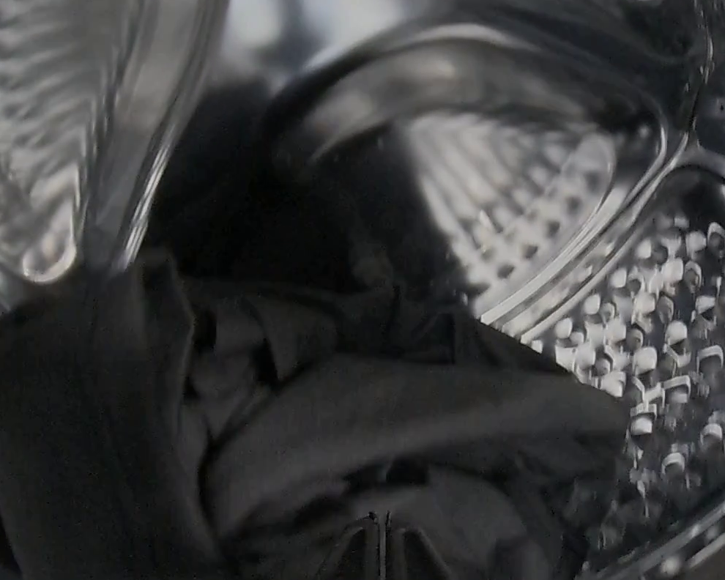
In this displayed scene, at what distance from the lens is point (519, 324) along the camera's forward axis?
281mm

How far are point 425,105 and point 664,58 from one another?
18.2cm

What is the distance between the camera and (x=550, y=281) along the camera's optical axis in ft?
0.896

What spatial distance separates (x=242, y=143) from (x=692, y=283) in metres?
0.272

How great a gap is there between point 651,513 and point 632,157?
235 millimetres

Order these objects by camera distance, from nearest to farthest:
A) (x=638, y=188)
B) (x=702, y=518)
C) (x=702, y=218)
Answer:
(x=702, y=518), (x=702, y=218), (x=638, y=188)

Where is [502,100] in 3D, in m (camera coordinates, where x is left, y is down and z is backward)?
(-0.071, -0.098, -0.179)

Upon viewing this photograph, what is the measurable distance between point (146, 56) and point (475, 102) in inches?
5.78

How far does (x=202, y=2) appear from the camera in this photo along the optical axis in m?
0.117

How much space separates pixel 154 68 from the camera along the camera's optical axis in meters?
0.126

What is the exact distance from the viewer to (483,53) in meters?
0.156

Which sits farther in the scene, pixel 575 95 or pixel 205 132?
pixel 575 95

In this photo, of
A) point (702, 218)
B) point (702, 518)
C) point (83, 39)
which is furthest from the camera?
point (702, 218)

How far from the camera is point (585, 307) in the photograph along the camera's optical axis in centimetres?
25.4

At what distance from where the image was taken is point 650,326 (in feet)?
0.693

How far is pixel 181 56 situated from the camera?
0.125 metres

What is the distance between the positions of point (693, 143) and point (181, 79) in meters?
0.316

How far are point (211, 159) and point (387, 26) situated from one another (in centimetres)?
9.1

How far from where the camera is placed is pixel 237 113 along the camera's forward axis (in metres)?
0.143

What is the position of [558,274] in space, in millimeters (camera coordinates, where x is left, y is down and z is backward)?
(-149, -13, -272)

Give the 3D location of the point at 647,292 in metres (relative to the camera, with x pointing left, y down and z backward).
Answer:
(-0.193, -0.001, -0.221)

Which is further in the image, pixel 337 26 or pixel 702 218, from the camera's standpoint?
pixel 702 218

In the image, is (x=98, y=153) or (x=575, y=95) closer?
(x=98, y=153)
